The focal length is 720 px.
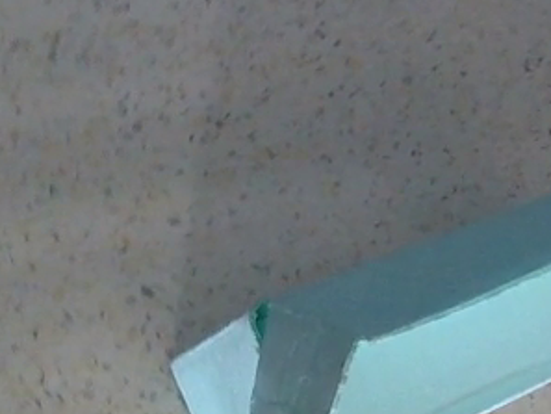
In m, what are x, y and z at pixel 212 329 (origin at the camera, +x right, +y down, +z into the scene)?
(-0.021, 0.042, 0.245)

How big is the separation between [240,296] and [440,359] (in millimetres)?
109

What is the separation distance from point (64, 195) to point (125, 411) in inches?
2.88

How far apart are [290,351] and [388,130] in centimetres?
16.7

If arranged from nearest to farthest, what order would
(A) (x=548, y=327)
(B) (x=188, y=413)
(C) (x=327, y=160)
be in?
(A) (x=548, y=327) → (B) (x=188, y=413) → (C) (x=327, y=160)

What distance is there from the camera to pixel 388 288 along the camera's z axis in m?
0.143

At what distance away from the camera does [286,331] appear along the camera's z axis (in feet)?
0.468

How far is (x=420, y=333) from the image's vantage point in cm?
15.4

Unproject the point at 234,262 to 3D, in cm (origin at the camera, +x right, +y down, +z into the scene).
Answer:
(-1.4, 2.0, 25.5)

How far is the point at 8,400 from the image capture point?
221 millimetres

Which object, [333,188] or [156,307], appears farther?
[333,188]

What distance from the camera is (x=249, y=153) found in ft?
0.883

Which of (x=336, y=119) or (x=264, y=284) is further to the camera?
(x=336, y=119)

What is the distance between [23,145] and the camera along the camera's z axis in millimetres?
246

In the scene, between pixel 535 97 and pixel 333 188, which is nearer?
pixel 333 188

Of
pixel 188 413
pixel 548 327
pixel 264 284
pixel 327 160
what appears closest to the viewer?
pixel 548 327

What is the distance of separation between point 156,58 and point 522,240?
0.161 metres

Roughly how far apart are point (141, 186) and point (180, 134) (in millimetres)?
24

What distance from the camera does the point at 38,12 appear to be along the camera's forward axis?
0.262m

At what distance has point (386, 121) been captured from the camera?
29.1 cm

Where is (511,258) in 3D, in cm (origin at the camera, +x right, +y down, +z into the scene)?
(4.8, 1.0, 14.3)

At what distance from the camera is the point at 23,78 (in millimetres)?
253

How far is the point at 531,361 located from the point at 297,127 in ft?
0.471
